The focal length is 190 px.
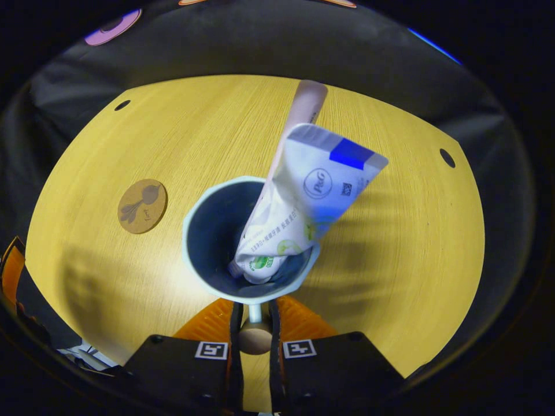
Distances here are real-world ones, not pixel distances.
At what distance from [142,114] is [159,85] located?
7.09 inches

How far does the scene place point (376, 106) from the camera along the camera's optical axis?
12.26 inches

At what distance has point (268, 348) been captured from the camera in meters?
0.072

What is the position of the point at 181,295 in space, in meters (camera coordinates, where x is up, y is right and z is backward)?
(-0.109, -0.102, -0.160)

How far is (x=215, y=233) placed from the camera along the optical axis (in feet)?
0.410

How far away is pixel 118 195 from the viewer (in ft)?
0.653

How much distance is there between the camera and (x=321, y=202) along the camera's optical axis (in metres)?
0.066

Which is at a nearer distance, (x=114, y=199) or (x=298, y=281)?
(x=298, y=281)

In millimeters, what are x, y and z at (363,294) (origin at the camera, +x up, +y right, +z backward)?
(-109, 101, -173)

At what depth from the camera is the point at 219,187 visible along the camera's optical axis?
0.345ft

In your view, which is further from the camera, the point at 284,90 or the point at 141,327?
the point at 284,90

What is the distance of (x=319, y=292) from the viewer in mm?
173

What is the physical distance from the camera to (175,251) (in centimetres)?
18.0

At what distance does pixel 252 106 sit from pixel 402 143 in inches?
11.13

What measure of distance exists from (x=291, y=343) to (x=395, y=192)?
0.248 metres

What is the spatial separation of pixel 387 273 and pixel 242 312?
17.7cm

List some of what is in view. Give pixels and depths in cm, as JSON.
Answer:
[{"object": "cup handle", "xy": [255, 338], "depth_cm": 7.5}]

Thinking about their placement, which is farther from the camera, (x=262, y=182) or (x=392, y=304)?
(x=392, y=304)
